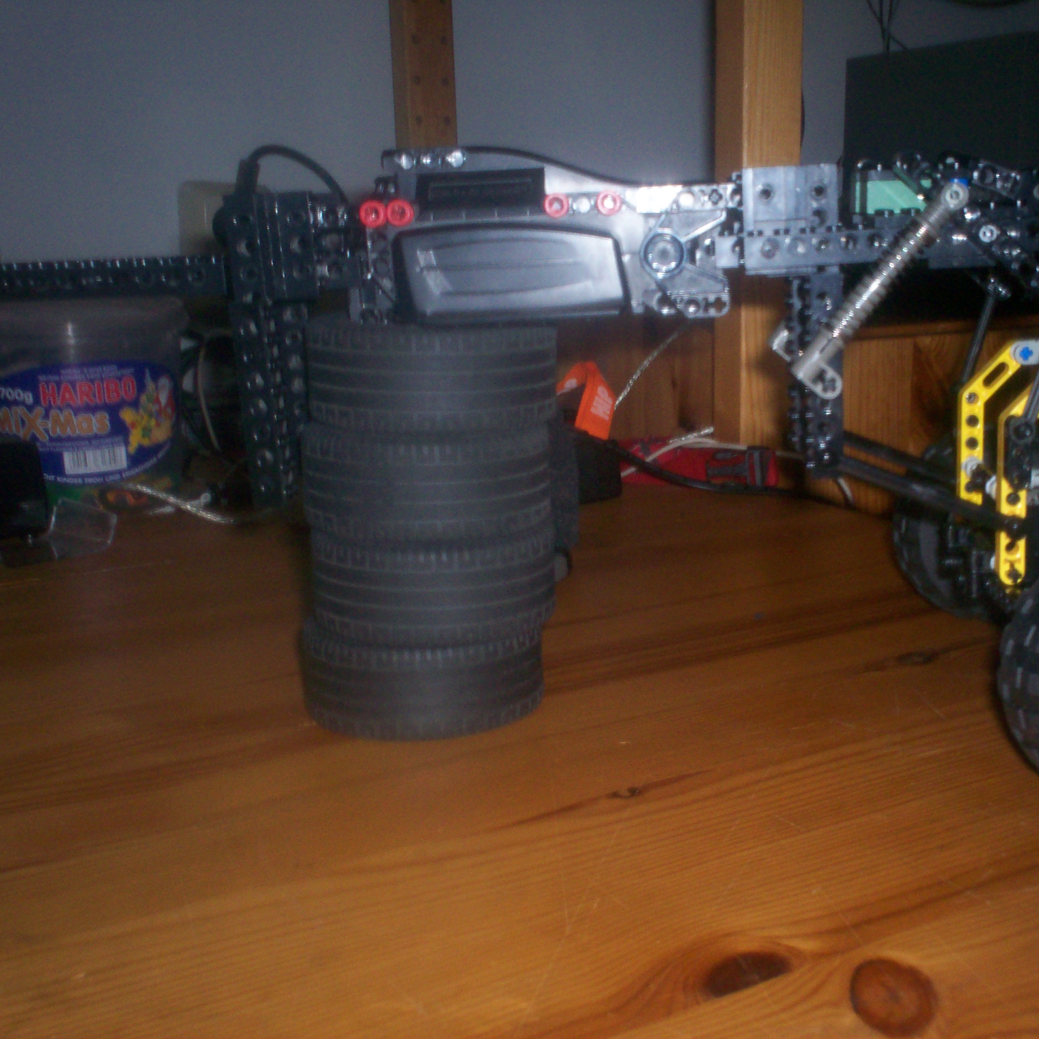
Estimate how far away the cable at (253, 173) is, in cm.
46.7
